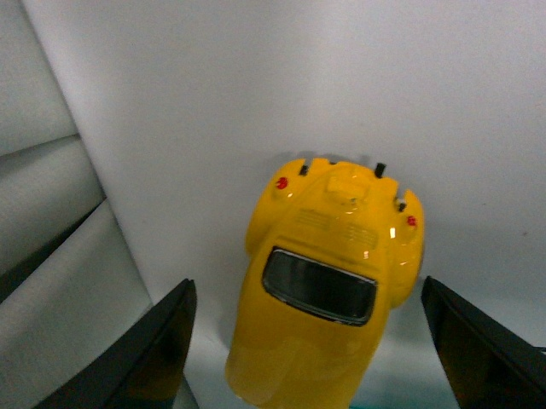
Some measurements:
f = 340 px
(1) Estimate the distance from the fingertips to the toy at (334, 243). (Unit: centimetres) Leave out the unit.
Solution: 2.6
